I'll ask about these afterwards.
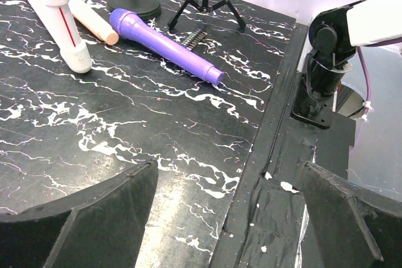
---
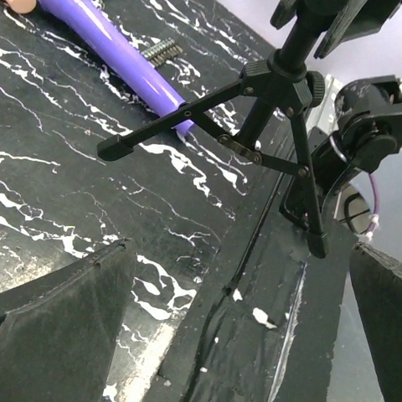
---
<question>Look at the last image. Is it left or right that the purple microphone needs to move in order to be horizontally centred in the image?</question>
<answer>right</answer>
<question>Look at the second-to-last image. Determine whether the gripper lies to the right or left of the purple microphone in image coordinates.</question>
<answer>right</answer>
